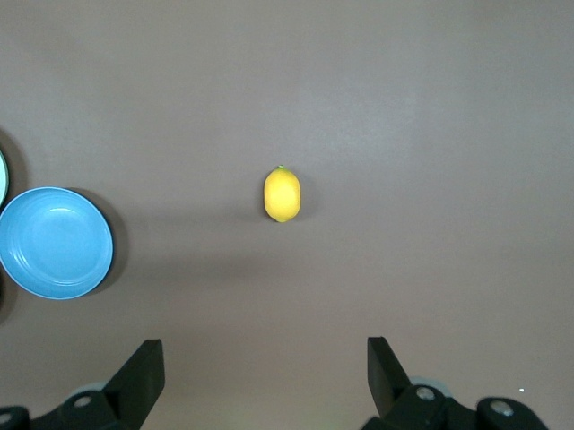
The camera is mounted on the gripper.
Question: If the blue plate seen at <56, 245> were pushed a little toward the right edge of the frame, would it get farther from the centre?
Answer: no

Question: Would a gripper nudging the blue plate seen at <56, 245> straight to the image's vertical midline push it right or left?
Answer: right

